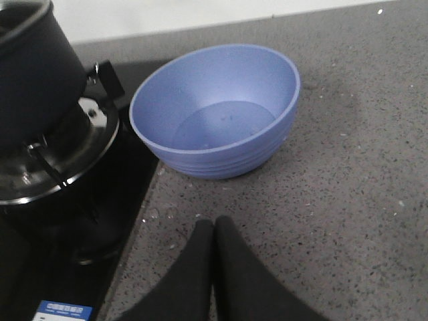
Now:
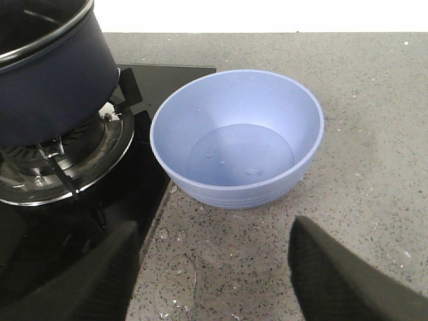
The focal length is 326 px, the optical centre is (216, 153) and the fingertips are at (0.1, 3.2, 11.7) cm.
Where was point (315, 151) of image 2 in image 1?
[294, 105]
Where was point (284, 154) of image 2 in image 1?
[266, 120]
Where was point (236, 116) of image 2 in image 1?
[218, 94]
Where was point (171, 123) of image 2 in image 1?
[152, 104]
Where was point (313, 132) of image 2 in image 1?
[291, 92]
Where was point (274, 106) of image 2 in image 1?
[253, 78]
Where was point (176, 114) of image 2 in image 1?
[156, 95]
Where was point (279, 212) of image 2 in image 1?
[268, 179]
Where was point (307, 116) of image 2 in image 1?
[284, 80]
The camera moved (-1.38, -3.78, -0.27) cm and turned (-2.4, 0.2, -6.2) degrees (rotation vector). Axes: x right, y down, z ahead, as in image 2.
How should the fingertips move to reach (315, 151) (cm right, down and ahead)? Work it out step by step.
In image 1: (294, 105)
Lens distortion: small
Corrected for the turn = (294, 105) rotated by (2.4, -0.2, 6.2) degrees = (299, 100)
Shift in y = 100 - 151 = -51 px
Pixels from centre = 100 - 153 = -53 px
Depth = (focal length × move down - pixels from centre × move ahead) / shift = (326 × (-3.78) - (-53) × (-0.27)) / (-51) = (-1232.28 - 14.31) / (-51) = -1246.59 / (-51) = 24.4 cm
Right of the camera = (x - centre x) × depth / focal length = (315 - 216) × 24.4 / 326 = 7.4 cm
Down from the camera = (y - centre y) × depth / focal length = (151 - 153) × 24.4 / 326 = -0.1 cm
Offset = (right, down, depth) - fingertips = (7.4, -0.1, 24.4) - (0.1, 3.2, 11.7) = (7.3, -3.3, 12.7) cm
Would the fingertips close on that exact spot? no
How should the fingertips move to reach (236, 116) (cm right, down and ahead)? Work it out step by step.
In image 1: (218, 94)
Lens distortion: small
Corrected for the turn = (218, 94) rotated by (2.4, -0.2, 6.2) degrees = (224, 80)
Shift in y = 80 - 116 = -36 px
Pixels from centre = 80 - 153 = -73 px
Depth = (focal length × move down - pixels from centre × move ahead) / shift = (326 × (-3.78) - (-73) × (-0.27)) / (-36) = (-1232.28 - 19.71) / (-36) = -1251.99 / (-36) = 34.8 cm
Right of the camera = (x - centre x) × depth / focal length = (236 - 216) × 34.8 / 326 = 2.1 cm
Down from the camera = (y - centre y) × depth / focal length = (116 - 153) × 34.8 / 326 = -3.9 cm
Offset = (right, down, depth) - fingertips = (2.1, -3.9, 34.8) - (0.1, 3.2, 11.7) = (2.0, -7.1, 23.1) cm
Would the fingertips close on that exact spot? no
